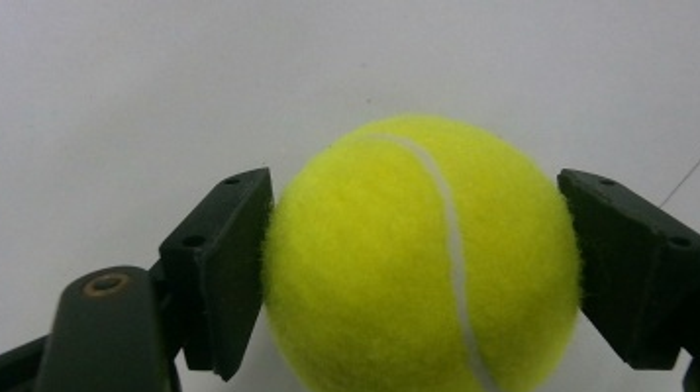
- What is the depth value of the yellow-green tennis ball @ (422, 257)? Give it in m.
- 0.077 m
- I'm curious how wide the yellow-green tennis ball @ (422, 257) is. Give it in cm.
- 6.6 cm
